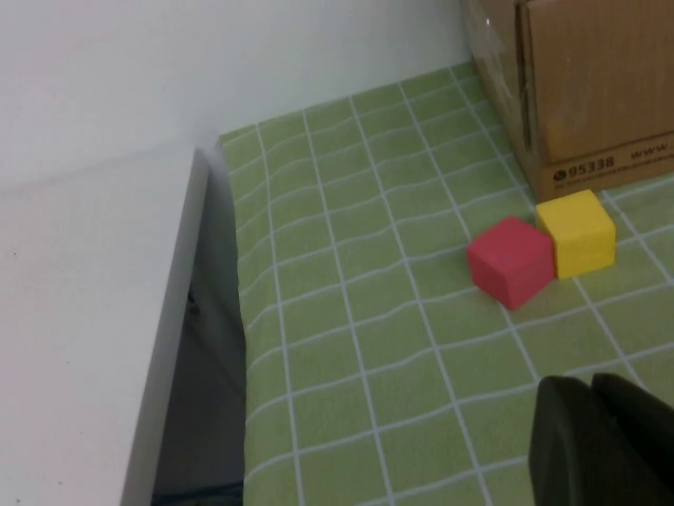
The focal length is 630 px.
- point x=329, y=44 z distance from camera: 65.4 cm
- point x=93, y=136 z distance from camera: 70.9 cm
- point x=647, y=478 z distance from camera: 7.9 cm
- point x=516, y=105 z distance from camera: 45.7 cm
- point x=468, y=174 z distance from camera: 54.5 cm
- point x=329, y=387 z distance from camera: 42.8 cm
- point x=359, y=213 distance to camera: 54.8 cm
